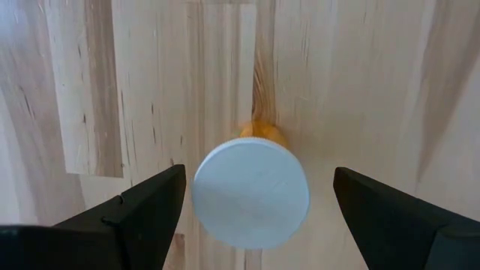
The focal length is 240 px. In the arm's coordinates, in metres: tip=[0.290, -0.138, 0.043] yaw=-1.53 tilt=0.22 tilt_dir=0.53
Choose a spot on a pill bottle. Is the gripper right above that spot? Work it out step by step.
Pill bottle: pixel (251, 193)
Going straight down, the gripper lands at: (264, 179)
Gap right in the picture ~ -0.004 m
Gap up in the picture ~ 0.000 m
Picture right, in the arm's axes = (cos(yaw), sin(yaw)) = (cos(-1.53), sin(-1.53)) = (0.041, -0.999)
Picture up, in the arm's axes = (-sin(yaw), cos(yaw)) = (0.999, 0.041)
Move = gap right * picture right + gap up * picture up = -0.004 * (0.041, -0.999) + 0.000 * (0.999, 0.041) = (0.000, 0.004) m
New position = tip + move = (0.290, -0.138) + (0.000, 0.004) = (0.290, -0.134) m
Length of the move = sqrt(0.000**2 + 0.004**2) = 0.004 m
Lined up (within 0.02 m)? 0.004 < 0.02, so yes
